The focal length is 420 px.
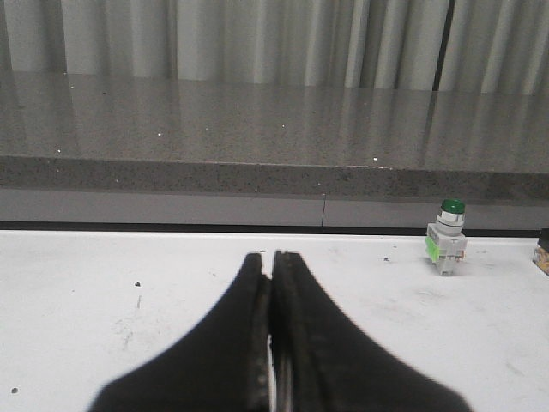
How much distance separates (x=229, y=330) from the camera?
0.08 metres

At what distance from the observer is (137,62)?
103.4cm

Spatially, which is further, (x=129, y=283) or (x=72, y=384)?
(x=129, y=283)

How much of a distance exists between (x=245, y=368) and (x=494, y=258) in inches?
20.67

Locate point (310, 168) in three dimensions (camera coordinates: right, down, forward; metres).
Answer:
(0.043, -0.022, 0.509)

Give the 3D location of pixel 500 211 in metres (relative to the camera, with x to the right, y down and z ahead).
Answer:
(0.298, 0.033, 0.560)

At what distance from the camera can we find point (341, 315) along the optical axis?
83 millimetres

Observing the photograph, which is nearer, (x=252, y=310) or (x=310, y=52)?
(x=252, y=310)

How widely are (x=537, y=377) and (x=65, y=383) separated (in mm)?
367

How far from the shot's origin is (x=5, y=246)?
0.48 m

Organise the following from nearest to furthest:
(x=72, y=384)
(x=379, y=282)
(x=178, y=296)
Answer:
1. (x=72, y=384)
2. (x=178, y=296)
3. (x=379, y=282)

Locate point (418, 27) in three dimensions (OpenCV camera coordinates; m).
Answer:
(0.364, -0.405, 1.080)

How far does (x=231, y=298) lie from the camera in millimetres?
91

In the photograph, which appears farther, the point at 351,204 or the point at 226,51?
the point at 226,51

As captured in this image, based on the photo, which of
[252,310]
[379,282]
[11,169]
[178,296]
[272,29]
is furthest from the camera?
[272,29]

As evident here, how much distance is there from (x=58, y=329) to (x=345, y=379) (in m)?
0.37

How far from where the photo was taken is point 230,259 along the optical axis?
18.92 inches

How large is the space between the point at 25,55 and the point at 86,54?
0.14 metres

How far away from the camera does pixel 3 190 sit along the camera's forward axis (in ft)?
1.66

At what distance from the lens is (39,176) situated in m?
0.50

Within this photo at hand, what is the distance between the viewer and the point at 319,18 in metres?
1.03

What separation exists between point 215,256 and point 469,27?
37.71 inches

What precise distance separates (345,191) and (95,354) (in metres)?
0.32
